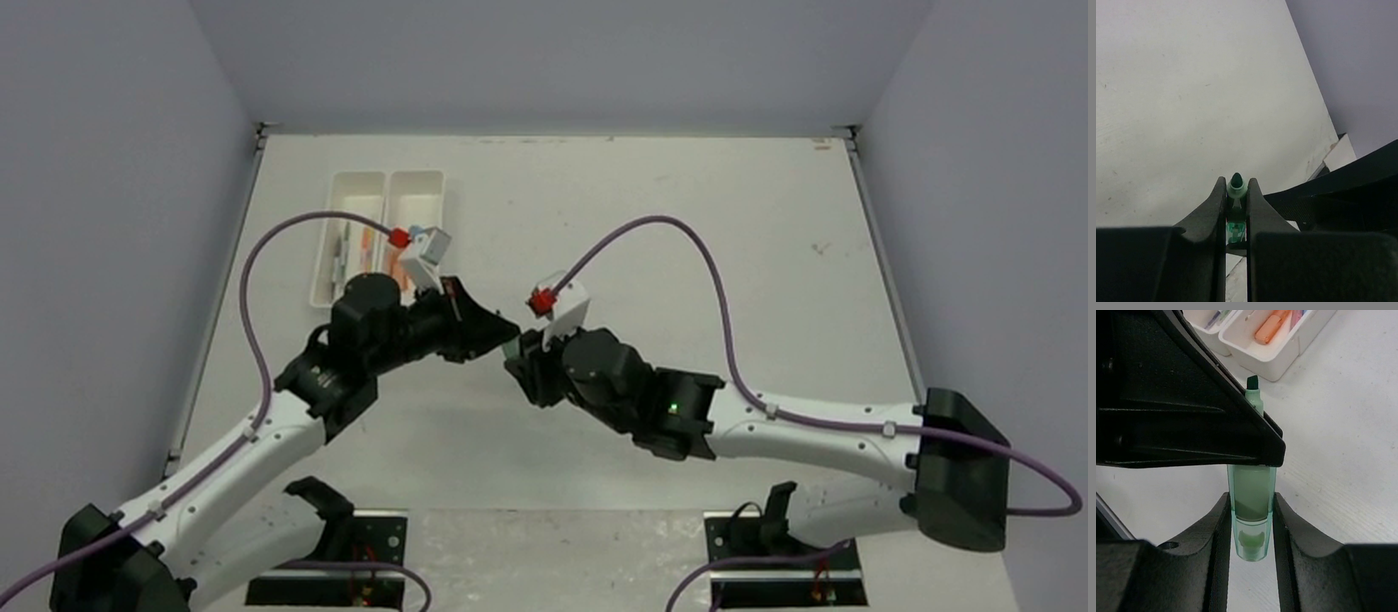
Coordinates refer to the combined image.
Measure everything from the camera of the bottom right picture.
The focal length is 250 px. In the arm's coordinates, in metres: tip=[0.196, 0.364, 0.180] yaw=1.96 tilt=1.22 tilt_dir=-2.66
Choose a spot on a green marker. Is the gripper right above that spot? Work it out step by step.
Green marker: at (1250, 527)
Where the gripper would land: (1252, 494)
Gap right in the picture ≈ -0.001 m
Gap up in the picture ≈ -0.019 m
Picture right, in the arm's axes = (cos(yaw), sin(yaw)) = (cos(1.96), sin(1.96)) = (-0.379, 0.925)
Picture up, in the arm's axes = (-sin(yaw), cos(yaw)) = (-0.925, -0.379)
Move = gap right * picture right + gap up * picture up = -0.001 * (-0.379, 0.925) + (-0.019) * (-0.925, -0.379) = (0.018, 0.006) m
Target = tip + move = (0.196, 0.364) + (0.018, 0.006) = (0.214, 0.370) m
Length of the move = sqrt(0.018^2 + 0.006^2) = 0.019 m
Lined up (within 0.02 m)? 0.019 < 0.02, so yes
